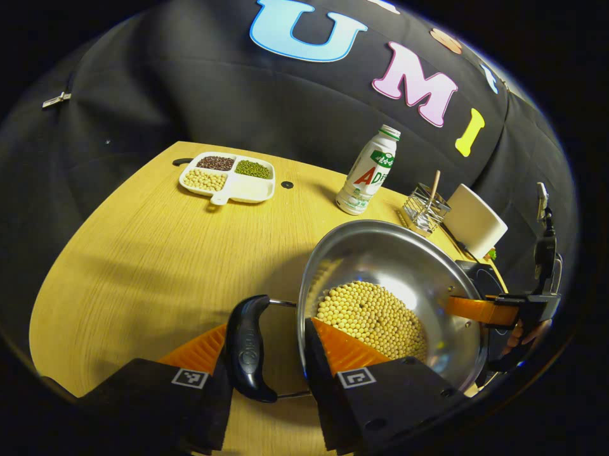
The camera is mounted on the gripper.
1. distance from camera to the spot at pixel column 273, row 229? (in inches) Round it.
11 in
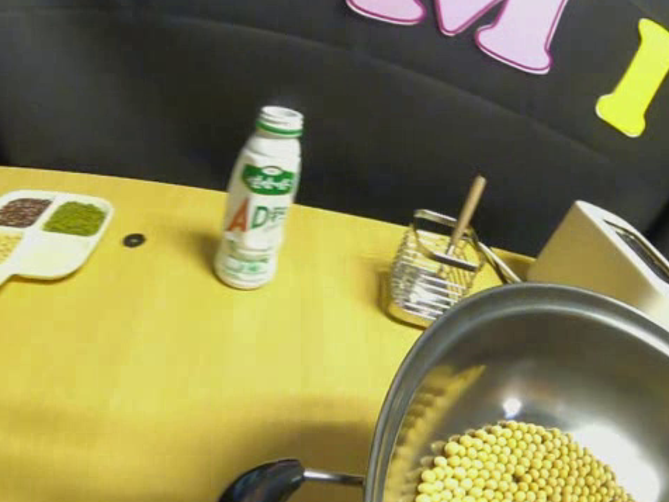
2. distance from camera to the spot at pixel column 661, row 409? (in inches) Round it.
9 in
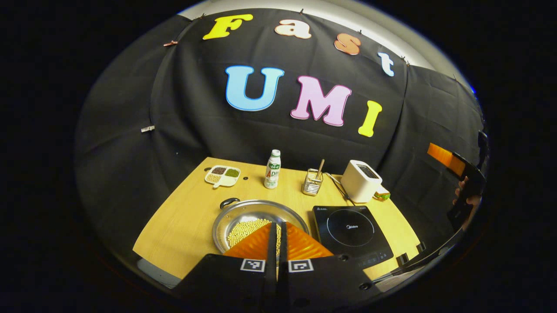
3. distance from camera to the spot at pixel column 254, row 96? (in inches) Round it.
28 in
